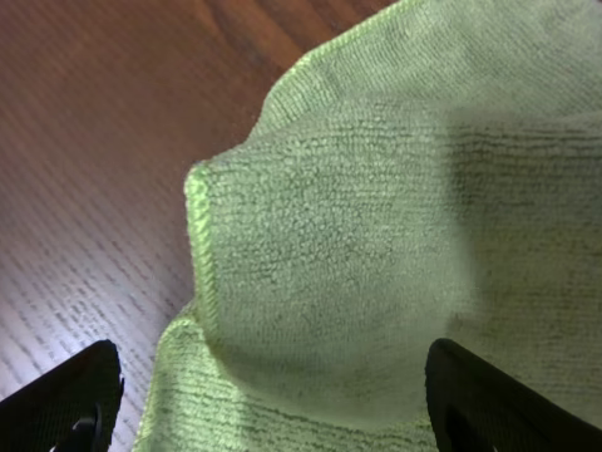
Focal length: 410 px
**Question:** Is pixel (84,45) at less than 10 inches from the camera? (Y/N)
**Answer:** Y

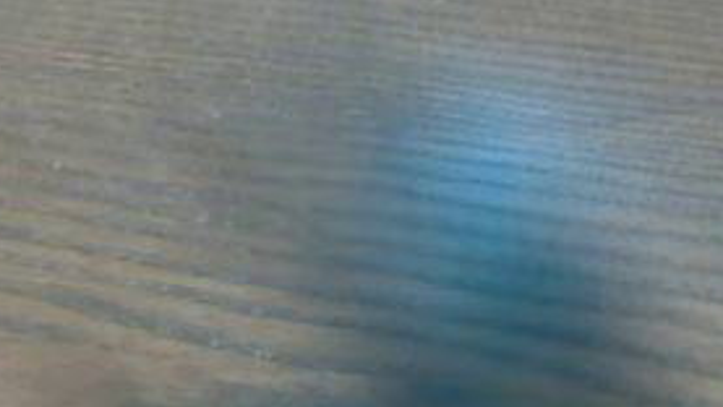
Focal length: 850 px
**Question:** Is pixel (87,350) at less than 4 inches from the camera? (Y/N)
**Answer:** N

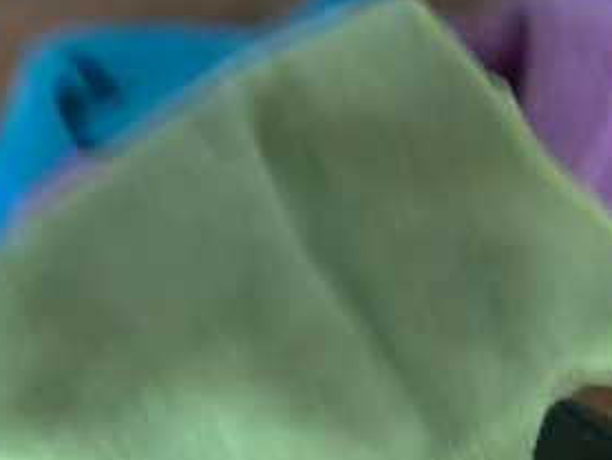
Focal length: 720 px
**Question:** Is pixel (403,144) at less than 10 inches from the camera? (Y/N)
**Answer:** Y

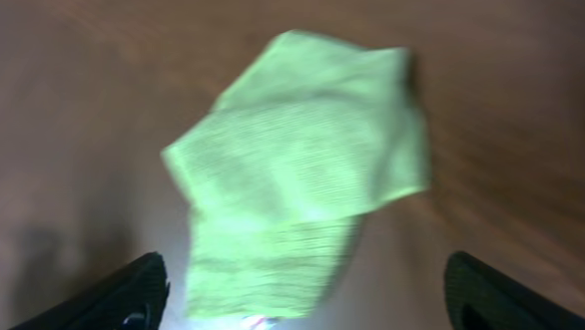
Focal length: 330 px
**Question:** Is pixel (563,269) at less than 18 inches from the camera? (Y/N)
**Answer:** Y

